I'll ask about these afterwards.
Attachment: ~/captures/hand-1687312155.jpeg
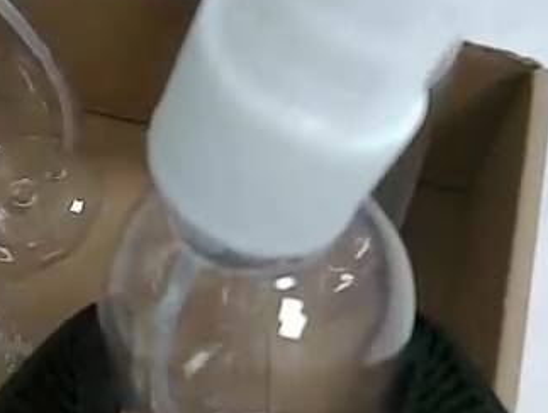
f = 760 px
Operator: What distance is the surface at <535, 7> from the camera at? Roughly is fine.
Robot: 10 inches
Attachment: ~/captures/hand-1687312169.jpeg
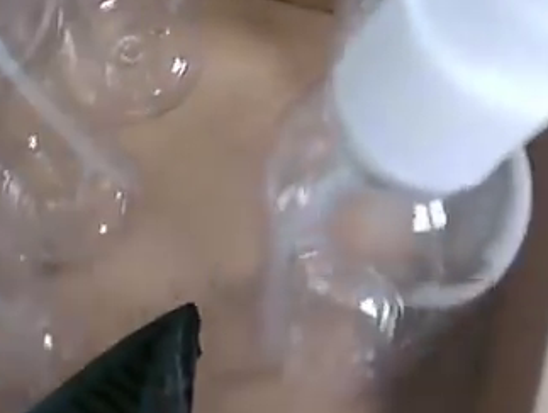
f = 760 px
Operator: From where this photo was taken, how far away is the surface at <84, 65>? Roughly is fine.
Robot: 9 inches
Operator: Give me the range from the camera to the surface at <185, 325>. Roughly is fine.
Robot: 5 inches
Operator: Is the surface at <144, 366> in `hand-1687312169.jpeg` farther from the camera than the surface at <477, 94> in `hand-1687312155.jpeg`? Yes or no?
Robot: no
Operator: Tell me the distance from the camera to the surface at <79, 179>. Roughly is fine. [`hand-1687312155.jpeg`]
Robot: 8 inches
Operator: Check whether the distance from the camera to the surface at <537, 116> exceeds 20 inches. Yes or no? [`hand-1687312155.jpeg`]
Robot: no
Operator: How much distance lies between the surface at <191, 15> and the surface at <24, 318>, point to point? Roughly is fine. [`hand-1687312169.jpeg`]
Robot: 4 inches
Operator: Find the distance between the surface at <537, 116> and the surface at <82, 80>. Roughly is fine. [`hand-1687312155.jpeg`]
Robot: 5 inches
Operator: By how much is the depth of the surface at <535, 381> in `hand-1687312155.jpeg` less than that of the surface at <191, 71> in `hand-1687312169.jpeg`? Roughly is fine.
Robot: 2 inches
